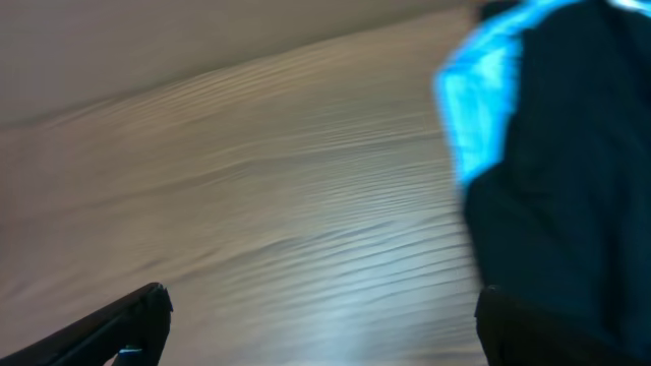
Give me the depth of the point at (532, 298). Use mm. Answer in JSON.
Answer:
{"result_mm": 266}
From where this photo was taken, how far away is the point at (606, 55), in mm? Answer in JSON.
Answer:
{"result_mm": 306}
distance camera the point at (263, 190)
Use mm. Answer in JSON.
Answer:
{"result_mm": 380}
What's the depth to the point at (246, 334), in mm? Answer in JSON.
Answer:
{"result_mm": 327}
